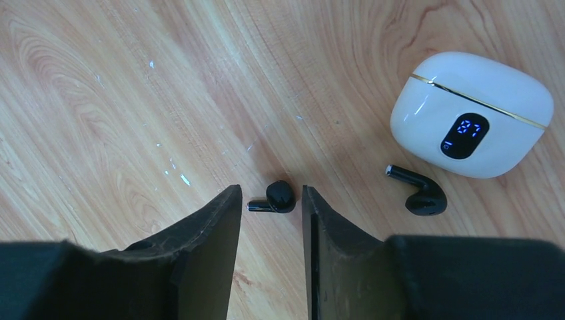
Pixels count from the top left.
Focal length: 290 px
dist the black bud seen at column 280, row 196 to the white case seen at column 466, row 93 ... 9.7 cm.
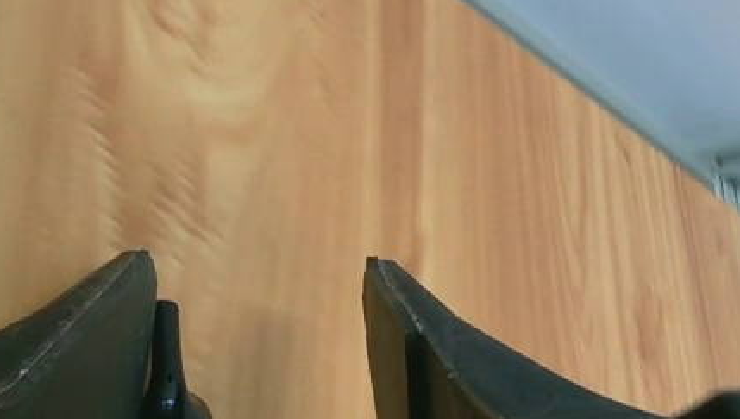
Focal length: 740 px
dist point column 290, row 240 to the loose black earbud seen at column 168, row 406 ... 5.9 cm.
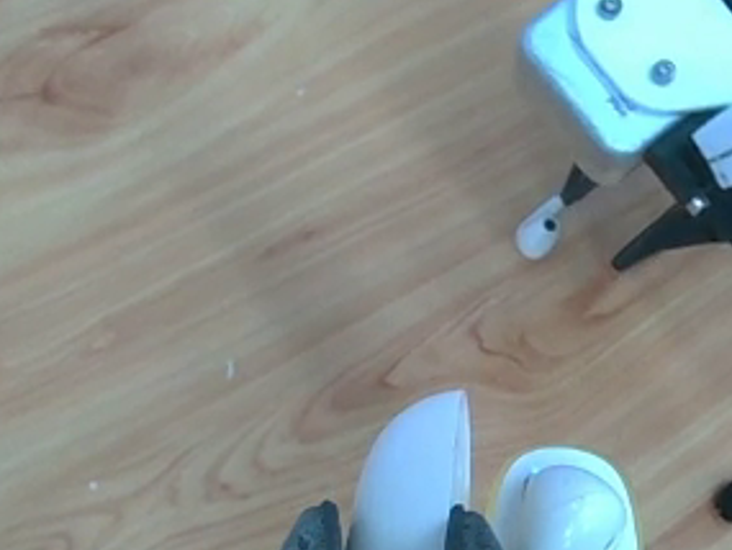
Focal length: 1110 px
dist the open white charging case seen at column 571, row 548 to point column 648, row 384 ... 28.8 cm.
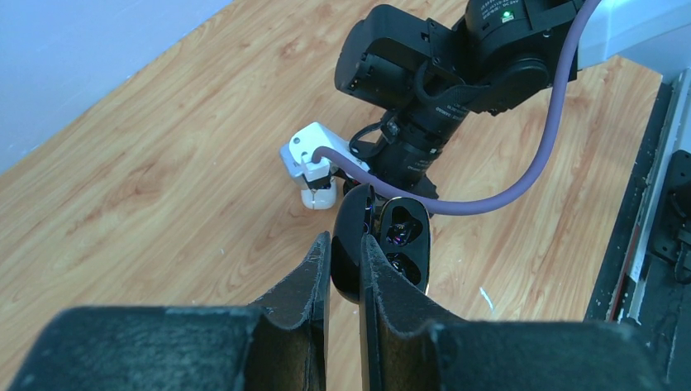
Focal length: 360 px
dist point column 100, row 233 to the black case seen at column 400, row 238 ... 42.5 cm.
